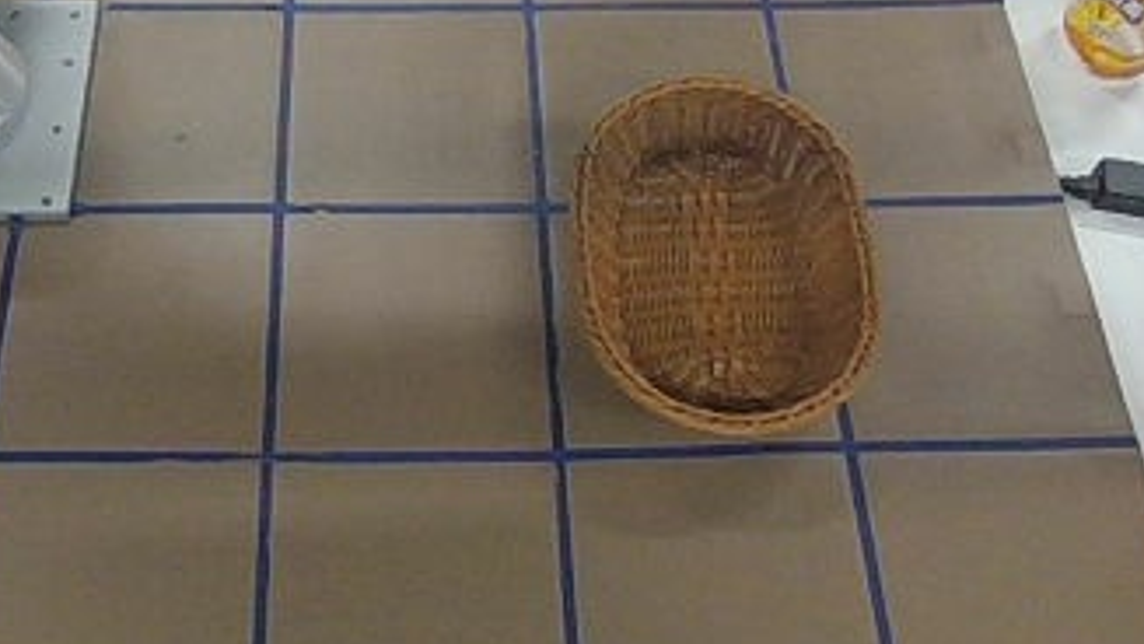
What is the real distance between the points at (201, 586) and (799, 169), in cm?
62.6
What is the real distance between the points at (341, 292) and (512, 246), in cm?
15.9
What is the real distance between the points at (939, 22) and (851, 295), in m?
0.38
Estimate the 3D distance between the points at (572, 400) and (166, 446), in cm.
34.0
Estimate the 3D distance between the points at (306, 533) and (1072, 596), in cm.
59.8
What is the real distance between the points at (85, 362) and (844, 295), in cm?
64.1
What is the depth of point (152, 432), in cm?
107.4
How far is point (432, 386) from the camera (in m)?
1.09
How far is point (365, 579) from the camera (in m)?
1.01
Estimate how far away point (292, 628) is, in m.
0.99
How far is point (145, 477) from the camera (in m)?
1.05
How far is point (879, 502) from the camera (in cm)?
103.7
